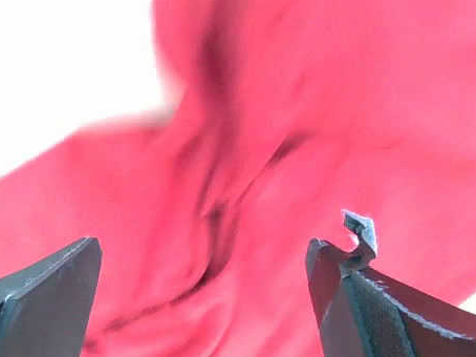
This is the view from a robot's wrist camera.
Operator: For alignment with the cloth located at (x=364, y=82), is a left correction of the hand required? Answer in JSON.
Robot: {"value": false}
